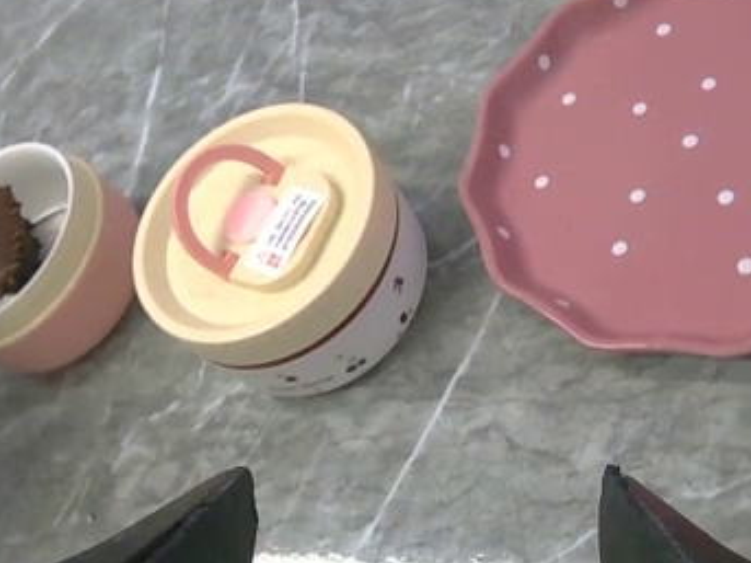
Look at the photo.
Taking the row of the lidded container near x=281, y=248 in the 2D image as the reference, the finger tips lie below it.
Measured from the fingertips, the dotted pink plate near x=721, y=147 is 0.258 meters away.
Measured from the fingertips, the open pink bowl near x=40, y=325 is 0.336 meters away.
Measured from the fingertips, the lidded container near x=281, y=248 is 0.215 meters away.
